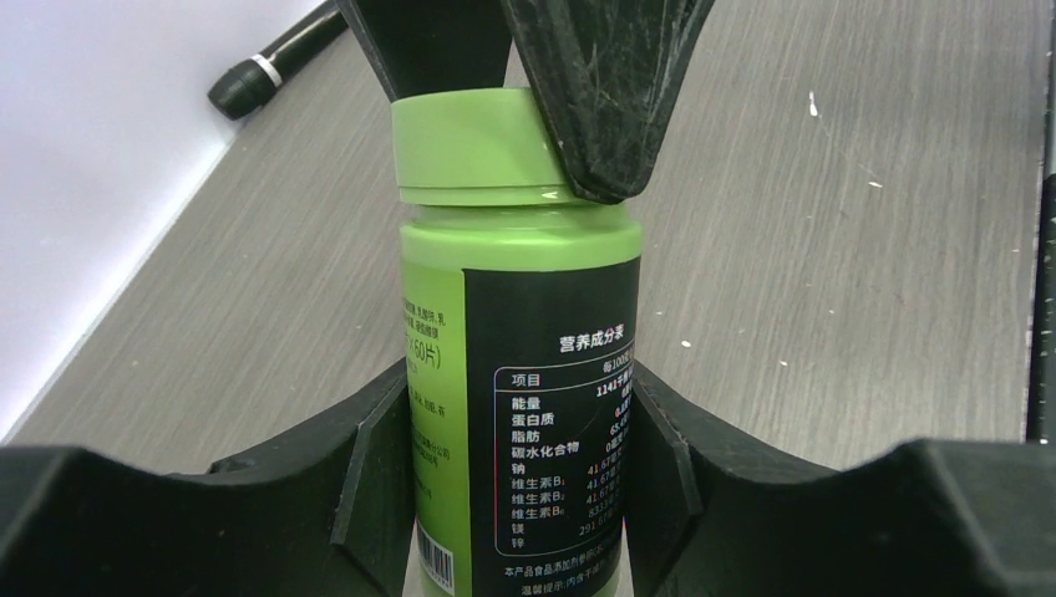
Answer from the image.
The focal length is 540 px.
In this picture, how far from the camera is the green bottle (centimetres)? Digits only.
8.7

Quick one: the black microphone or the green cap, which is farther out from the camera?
black microphone

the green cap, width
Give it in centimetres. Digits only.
1.8

